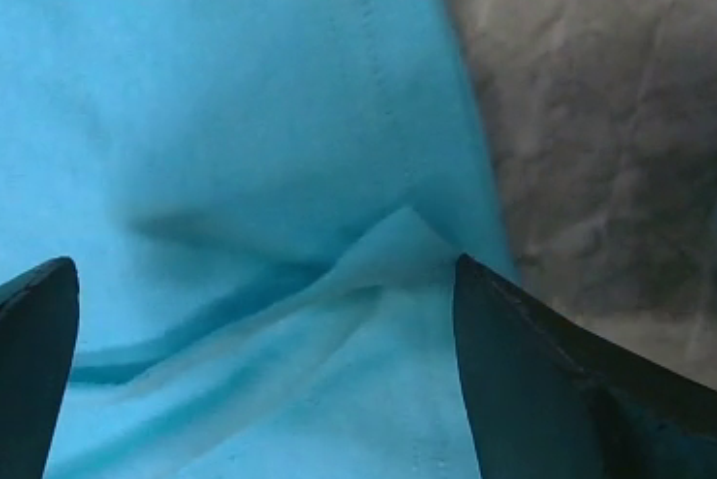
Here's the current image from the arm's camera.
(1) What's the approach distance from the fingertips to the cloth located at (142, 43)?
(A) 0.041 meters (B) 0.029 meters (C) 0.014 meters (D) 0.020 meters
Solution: (A)
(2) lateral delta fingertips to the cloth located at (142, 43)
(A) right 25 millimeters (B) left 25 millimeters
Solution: (B)
